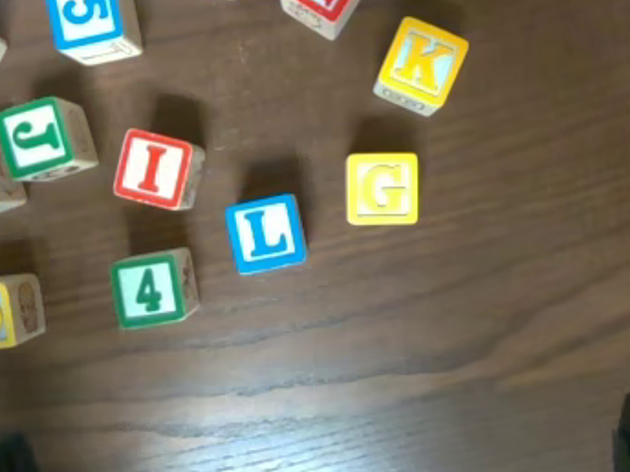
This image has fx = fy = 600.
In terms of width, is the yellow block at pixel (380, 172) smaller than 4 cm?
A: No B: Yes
B: Yes
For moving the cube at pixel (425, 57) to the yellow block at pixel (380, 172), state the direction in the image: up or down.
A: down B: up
A: down
